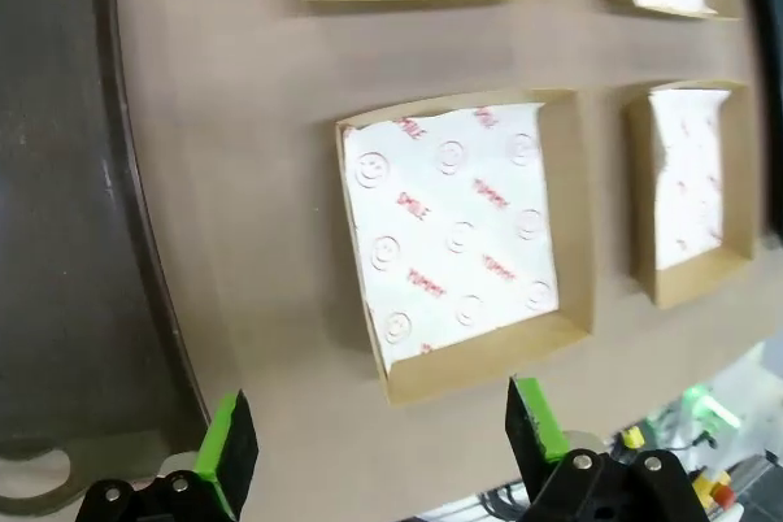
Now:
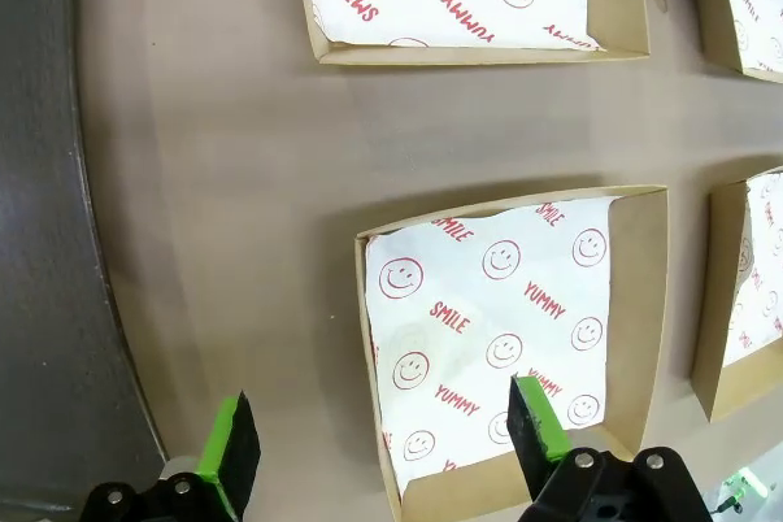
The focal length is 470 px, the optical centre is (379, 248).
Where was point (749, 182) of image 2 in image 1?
[653, 91]
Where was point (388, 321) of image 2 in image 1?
[364, 207]
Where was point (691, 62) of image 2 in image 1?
[597, 4]
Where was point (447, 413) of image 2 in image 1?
[418, 296]
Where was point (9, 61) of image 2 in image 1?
[43, 12]
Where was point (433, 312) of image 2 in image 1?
[399, 201]
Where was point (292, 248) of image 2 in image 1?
[282, 151]
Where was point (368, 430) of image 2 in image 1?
[352, 315]
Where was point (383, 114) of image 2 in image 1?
[350, 45]
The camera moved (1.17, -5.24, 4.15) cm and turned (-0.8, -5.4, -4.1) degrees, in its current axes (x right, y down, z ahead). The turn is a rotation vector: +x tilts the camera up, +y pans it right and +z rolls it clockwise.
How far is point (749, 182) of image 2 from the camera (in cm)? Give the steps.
In image 1: (653, 91)
Lens distortion: too large to triangulate
Depth: about 18.1 cm
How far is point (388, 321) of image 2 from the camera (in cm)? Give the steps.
In image 1: (364, 207)
Lens distortion: small
Without the rotation = (364, 207) rotated by (0.8, 5.4, 4.1) degrees = (412, 201)
Disparity in y = 201 - 321 = -120 px
Pixels from centre = 201 - 248 = -47 px
Depth = (focal length * move down - pixels from centre * move ahead) / disparity = (470 * (-5.24) - (-47) * 4.15) / (-120) = (-2462.8 - (-195.05)) / (-120) = -2267.75 / (-120) = 18.9 cm
